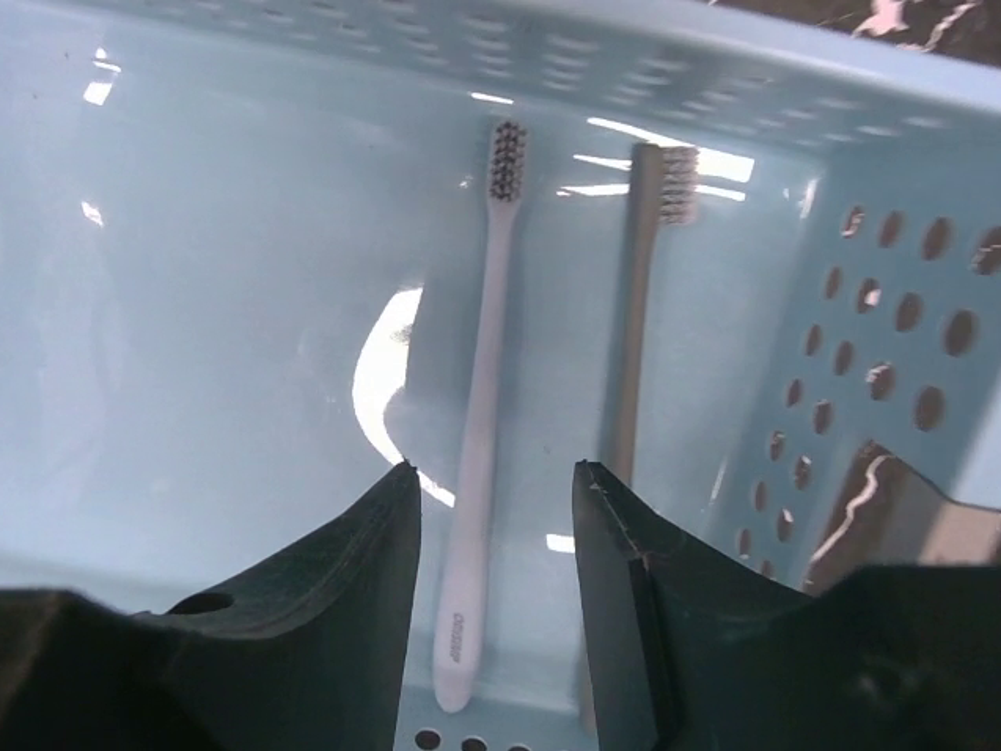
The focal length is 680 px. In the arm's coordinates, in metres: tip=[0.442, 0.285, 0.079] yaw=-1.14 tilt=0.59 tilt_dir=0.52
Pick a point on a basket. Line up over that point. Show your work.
Basket: pixel (161, 329)
Where the gripper would land: (508, 401)
Gap right in the picture: about -0.100 m
Gap up in the picture: about 0.020 m
Picture right, in the arm's axes = (cos(yaw), sin(yaw)) = (cos(-1.14), sin(-1.14)) = (0.418, -0.909)
Picture up, in the arm's axes = (-sin(yaw), cos(yaw)) = (0.909, 0.418)
Move = gap right * picture right + gap up * picture up = -0.100 * (0.418, -0.909) + 0.020 * (0.909, 0.418) = (-0.024, 0.099) m
New position = tip + move = (0.442, 0.285) + (-0.024, 0.099) = (0.418, 0.384) m
Distance to move = sqrt((-0.024)^2 + 0.099^2) = 0.102 m
Lined up before moving (within 0.02 m)? 0.102 >= 0.02, so no
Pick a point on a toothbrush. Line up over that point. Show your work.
Toothbrush: pixel (462, 611)
Where the gripper would land: (508, 401)
Gap right in the picture: about -0.015 m
Gap up in the picture: about -0.073 m
Picture right, in the arm's axes = (cos(yaw), sin(yaw)) = (cos(-1.14), sin(-1.14)) = (0.418, -0.909)
Picture up, in the arm's axes = (-sin(yaw), cos(yaw)) = (0.909, 0.418)
Move = gap right * picture right + gap up * picture up = -0.015 * (0.418, -0.909) + (-0.073) * (0.909, 0.418) = (-0.073, -0.017) m
New position = tip + move = (0.442, 0.285) + (-0.073, -0.017) = (0.369, 0.268) m
Distance to move = sqrt((-0.073)^2 + (-0.017)^2) = 0.075 m
Lined up before moving (within 0.02 m)? 0.075 >= 0.02, so no
